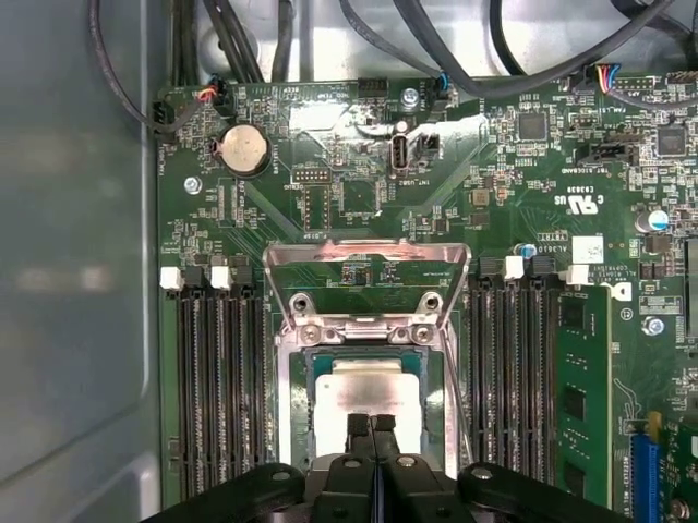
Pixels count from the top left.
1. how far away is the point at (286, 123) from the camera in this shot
18.6 cm
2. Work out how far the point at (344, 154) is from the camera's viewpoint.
18.5 cm
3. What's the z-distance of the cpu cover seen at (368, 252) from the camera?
18.4 cm
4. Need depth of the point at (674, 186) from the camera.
18.0 cm
